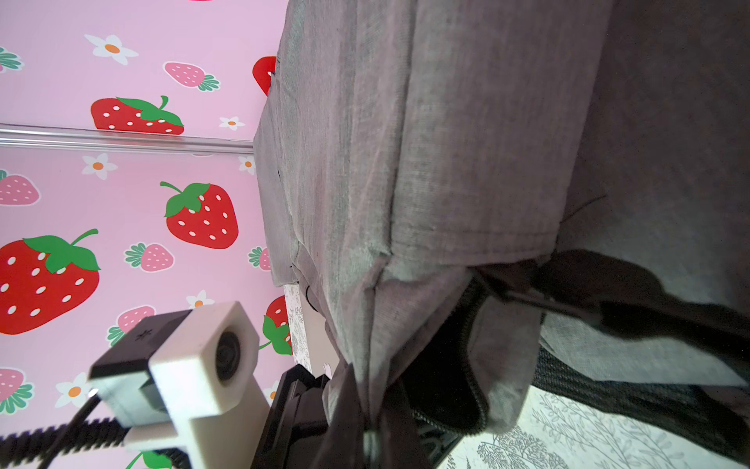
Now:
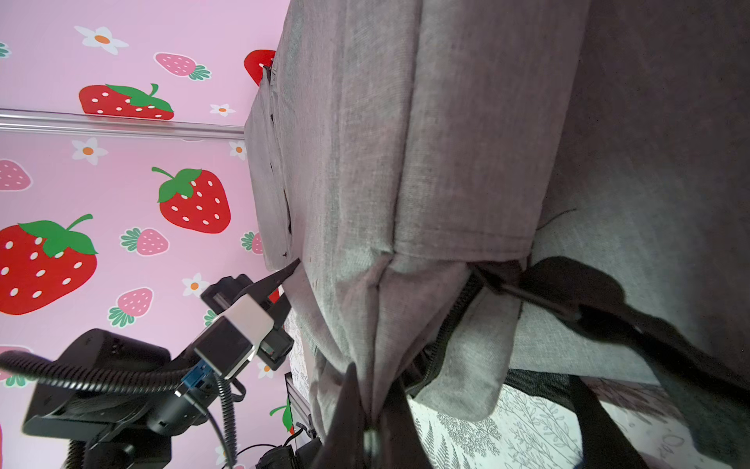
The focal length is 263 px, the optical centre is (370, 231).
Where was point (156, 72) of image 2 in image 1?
[165, 83]
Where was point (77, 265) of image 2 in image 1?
[79, 282]
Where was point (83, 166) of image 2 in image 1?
[93, 181]
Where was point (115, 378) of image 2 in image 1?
moved
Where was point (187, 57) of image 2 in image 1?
[196, 66]
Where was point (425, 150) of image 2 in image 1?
moved
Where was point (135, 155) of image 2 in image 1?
[144, 170]
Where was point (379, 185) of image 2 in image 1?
moved
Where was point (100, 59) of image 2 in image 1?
[110, 70]
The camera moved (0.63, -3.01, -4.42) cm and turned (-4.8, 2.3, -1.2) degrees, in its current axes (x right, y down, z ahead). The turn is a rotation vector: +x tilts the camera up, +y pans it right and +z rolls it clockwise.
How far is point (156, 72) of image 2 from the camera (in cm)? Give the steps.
In image 1: (165, 83)
Lens distortion: small, but non-square pixels can throw off triangulation
Estimated depth ≈ 54.0 cm
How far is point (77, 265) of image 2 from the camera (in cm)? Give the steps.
In image 1: (79, 282)
Lens distortion: small
Corrected for the turn = (79, 282) rotated by (4.8, -2.3, 1.2) degrees = (57, 255)
Parallax in x = 57 − 77 = -20 px
Pixels from centre = 57 − 370 = -313 px
Depth = (focal length × move right − pixels from centre × move ahead) ÷ parallax = (263 × 0.63 − (-313) × (-4.42)) ÷ (-20) = (165.69 − 1383.46) ÷ (-20) = -1217.77 ÷ (-20) = 60.9 cm
